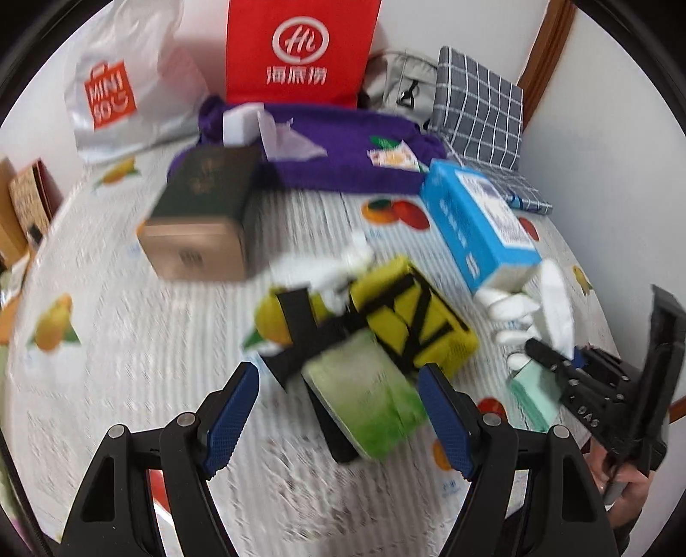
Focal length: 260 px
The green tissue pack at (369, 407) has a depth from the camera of 5.6 inches.
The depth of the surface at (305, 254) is 9.1 inches.
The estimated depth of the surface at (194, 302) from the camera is 7.3 inches.
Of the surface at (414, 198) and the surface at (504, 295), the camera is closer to the surface at (504, 295).
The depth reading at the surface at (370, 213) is 10.9 inches.
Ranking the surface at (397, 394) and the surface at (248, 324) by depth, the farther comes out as the surface at (248, 324).
